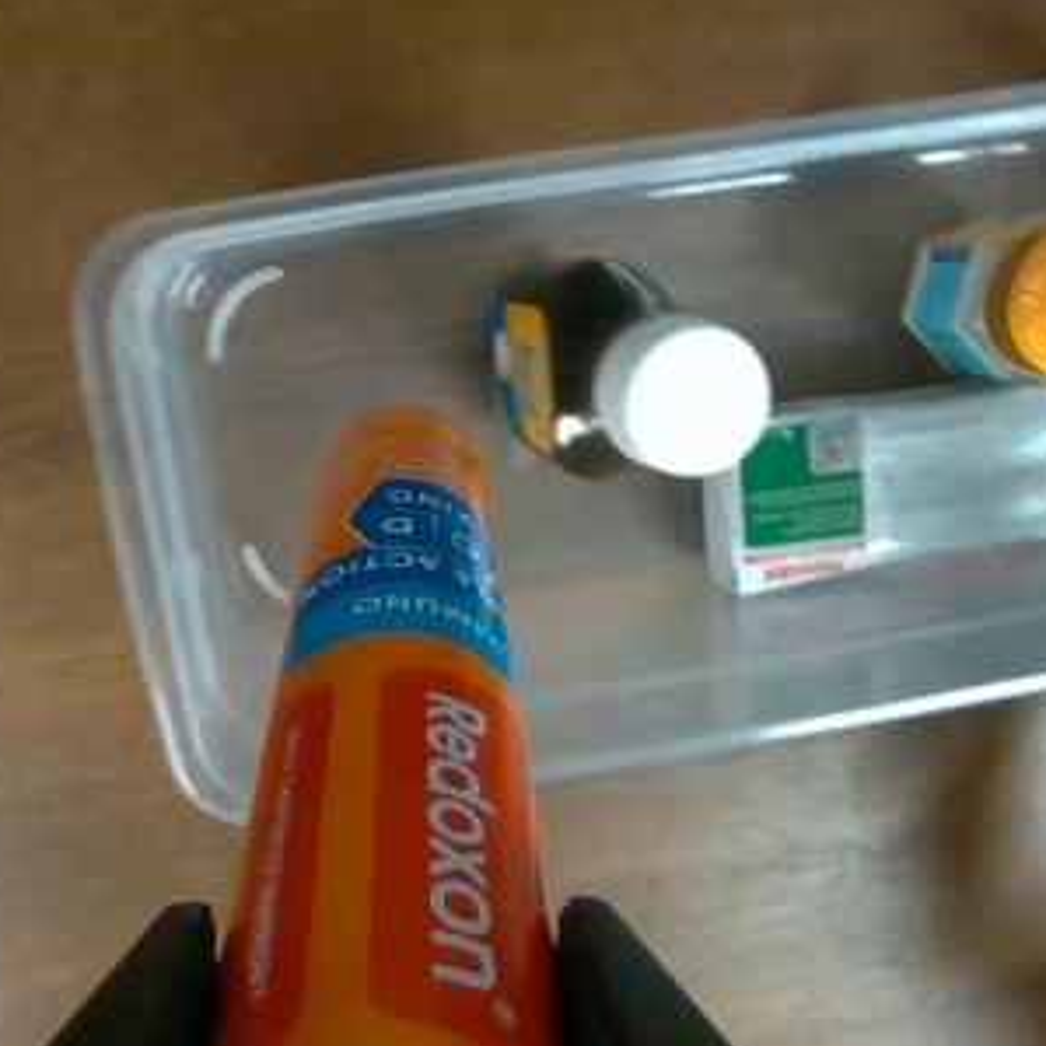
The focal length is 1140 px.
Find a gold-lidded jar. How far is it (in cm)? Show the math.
Pixel: (1030, 288)
Edges: (1028, 218), (1028, 379)
Apparent size = 379 - 218 = 161 px
Actual size ≈ 4.1 cm
Distance = focal length * actual size / apparent size = 1140 * 4.1 / 161 = 29.0 cm
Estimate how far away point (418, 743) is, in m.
0.10
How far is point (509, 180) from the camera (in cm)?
22.0
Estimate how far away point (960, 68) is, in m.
0.32
